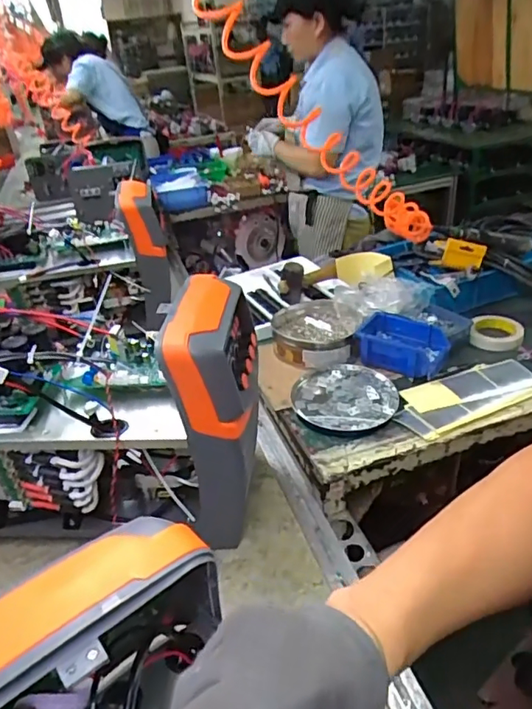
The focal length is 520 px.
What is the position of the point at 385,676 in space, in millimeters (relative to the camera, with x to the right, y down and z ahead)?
(66, 179, 291)

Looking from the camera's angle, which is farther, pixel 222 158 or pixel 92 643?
pixel 222 158

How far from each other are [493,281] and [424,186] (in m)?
1.66

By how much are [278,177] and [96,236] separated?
1.27m

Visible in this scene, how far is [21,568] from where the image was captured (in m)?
0.73

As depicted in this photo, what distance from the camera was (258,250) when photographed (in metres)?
2.47

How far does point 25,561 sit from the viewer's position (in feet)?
2.42

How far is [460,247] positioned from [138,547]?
1.10 m

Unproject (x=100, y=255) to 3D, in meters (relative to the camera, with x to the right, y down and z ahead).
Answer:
(-0.374, -0.224, 1.185)

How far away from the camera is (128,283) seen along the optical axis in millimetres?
1213

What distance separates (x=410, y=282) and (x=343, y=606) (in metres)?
0.96

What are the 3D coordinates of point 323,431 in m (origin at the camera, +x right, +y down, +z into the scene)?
(0.097, 0.131, 0.891)

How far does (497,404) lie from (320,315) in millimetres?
433

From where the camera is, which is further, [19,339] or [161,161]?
[161,161]

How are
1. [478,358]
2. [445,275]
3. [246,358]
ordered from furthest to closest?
[445,275] → [478,358] → [246,358]

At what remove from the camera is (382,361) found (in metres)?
1.05

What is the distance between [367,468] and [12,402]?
51.8 centimetres

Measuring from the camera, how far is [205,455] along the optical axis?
2.116 feet

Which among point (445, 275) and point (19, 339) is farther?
point (445, 275)

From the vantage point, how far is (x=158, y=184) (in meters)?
2.13

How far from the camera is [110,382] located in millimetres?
686

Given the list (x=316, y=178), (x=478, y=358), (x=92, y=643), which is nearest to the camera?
(x=92, y=643)

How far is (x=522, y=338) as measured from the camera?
1.08 metres
